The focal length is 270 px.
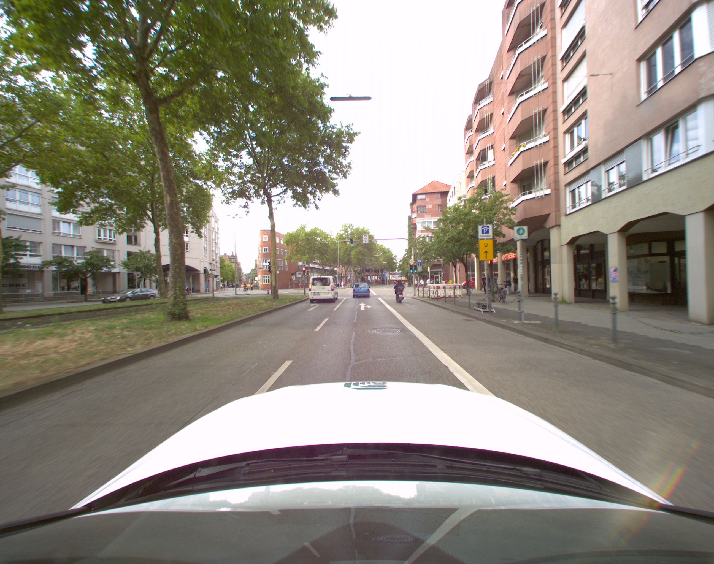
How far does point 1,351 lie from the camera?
5.36m

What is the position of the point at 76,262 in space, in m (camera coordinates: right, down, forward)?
(-30.74, -1.90, 28.77)

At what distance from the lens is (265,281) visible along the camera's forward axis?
7878 centimetres

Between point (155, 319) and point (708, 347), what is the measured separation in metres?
14.7

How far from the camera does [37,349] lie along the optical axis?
18.3 feet

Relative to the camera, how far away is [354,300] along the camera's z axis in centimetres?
2078

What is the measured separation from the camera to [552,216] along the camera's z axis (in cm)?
1491

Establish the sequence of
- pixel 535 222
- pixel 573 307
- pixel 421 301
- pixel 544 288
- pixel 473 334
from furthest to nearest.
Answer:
pixel 544 288, pixel 421 301, pixel 535 222, pixel 573 307, pixel 473 334

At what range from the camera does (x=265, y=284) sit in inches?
3100

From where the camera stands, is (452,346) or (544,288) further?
(544,288)

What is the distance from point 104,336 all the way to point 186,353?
2.81 metres

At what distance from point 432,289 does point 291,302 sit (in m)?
10.5

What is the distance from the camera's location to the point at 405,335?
764cm

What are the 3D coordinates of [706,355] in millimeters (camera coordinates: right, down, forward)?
(6033, 1292, 4680)

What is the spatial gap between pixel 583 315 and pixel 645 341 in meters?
4.30

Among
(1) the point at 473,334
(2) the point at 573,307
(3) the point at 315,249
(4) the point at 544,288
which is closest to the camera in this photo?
(1) the point at 473,334

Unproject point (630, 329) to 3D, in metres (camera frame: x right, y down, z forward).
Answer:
(7.07, 1.27, 7.04)

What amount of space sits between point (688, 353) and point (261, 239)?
8350cm

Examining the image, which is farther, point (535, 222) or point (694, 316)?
point (535, 222)

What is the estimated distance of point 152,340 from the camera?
20.7 ft

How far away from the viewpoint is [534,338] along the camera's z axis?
7.04m

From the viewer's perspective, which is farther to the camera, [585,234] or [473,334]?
[585,234]

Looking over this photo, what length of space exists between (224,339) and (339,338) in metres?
3.13
